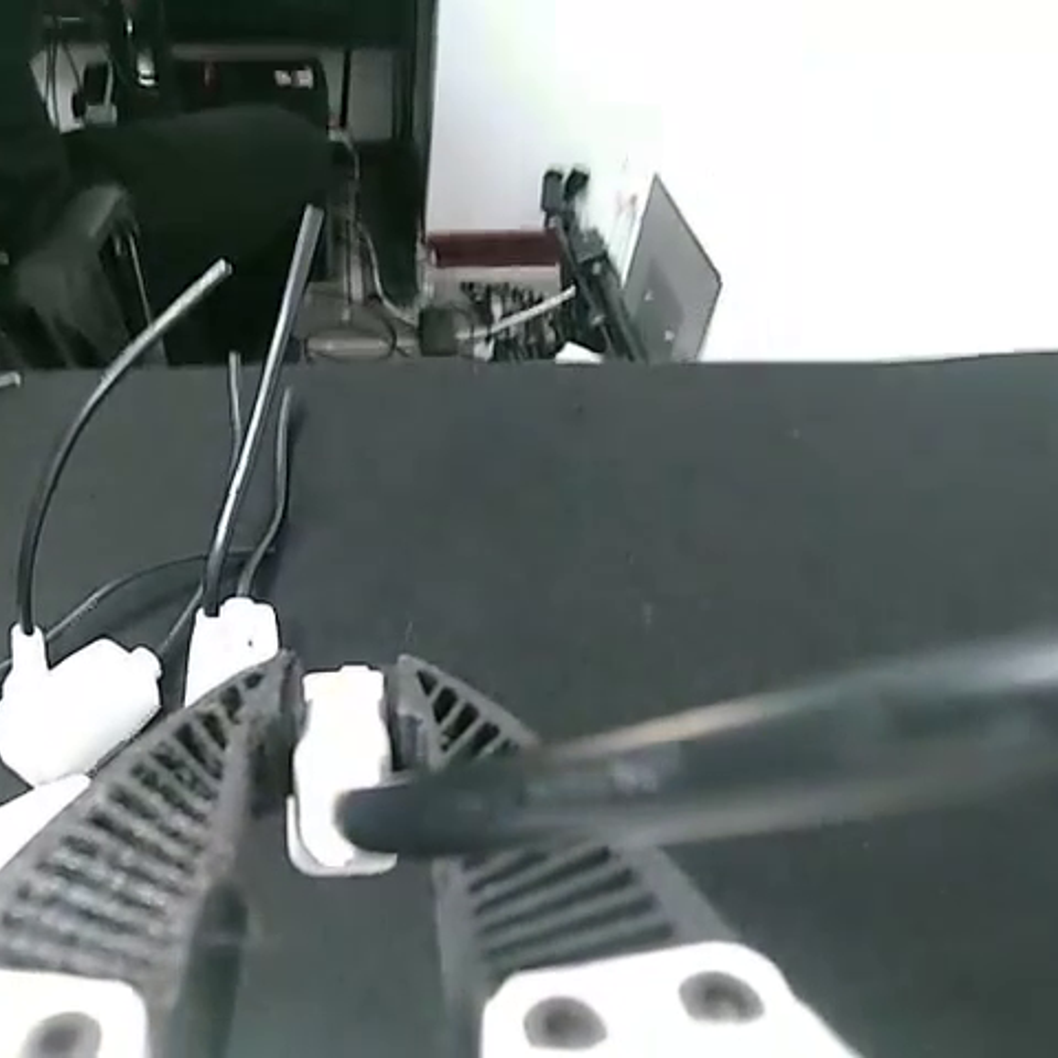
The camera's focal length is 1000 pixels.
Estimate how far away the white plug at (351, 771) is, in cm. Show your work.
Actual size ≈ 1.2 cm
Edges: (293, 774), (392, 769)
Apparent size = √((392 − 293)² + (774 − 769)²) = 99 px
Distance = focal length × actual size ÷ apparent size = 1000 × 1.2 ÷ 99 = 12.1 cm
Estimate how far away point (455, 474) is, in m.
0.415
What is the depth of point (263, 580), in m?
0.378
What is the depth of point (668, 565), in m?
0.383
